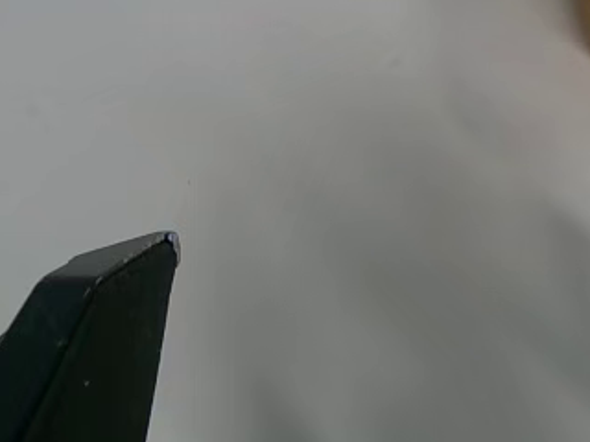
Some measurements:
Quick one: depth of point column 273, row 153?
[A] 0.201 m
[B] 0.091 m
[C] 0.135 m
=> A
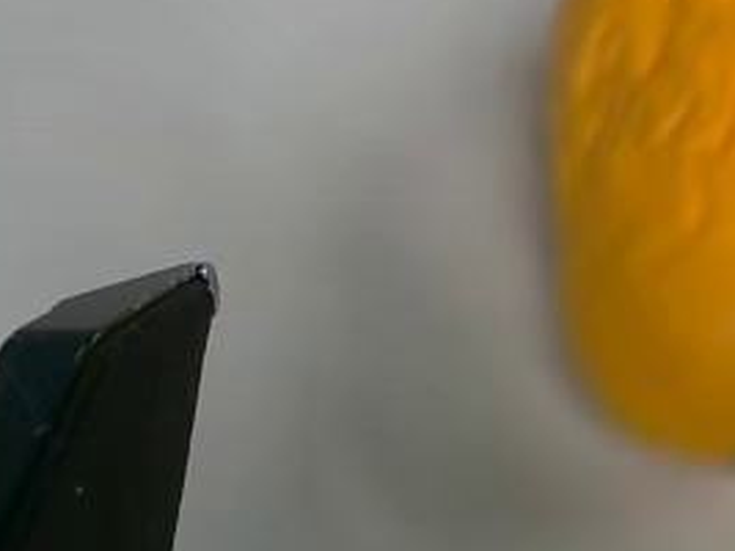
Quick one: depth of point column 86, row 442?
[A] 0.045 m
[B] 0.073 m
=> B
